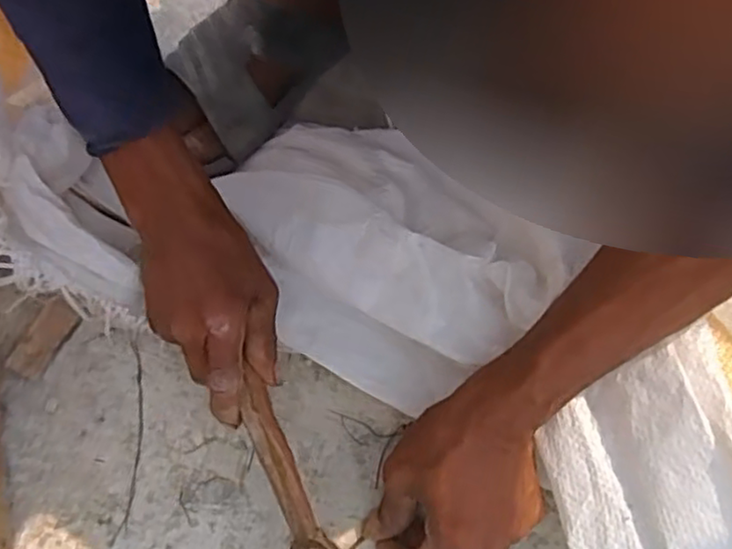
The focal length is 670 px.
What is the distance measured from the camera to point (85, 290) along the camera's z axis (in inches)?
17.98

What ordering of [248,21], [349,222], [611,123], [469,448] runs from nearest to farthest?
[611,123], [469,448], [349,222], [248,21]

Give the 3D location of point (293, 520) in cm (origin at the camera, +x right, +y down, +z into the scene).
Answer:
(-4.3, 14.5, 39.6)

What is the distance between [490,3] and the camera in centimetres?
32.9

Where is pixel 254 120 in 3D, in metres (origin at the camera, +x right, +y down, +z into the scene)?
(-0.091, -0.126, 0.551)

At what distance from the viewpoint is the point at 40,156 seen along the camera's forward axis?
1.438 feet

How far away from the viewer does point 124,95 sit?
1.290ft

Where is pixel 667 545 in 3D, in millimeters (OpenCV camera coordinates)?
(166, 149, 368)

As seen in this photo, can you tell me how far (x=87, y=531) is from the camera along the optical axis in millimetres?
445

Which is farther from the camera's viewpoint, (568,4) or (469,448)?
(469,448)

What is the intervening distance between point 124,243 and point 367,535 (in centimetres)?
27.0

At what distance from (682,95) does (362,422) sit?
0.968ft

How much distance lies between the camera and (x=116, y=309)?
455 millimetres

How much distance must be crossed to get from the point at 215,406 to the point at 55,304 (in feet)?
0.571

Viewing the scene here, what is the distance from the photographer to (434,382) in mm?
459

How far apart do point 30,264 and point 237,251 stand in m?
0.142

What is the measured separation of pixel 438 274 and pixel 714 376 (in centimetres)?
16.8

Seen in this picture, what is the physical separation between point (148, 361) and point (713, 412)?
1.218ft

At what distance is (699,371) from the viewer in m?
0.370

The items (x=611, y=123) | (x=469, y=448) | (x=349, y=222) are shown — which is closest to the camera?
(x=611, y=123)

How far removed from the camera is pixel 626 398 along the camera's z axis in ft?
1.277

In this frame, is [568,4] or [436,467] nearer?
[568,4]

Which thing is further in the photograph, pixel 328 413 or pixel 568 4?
pixel 328 413
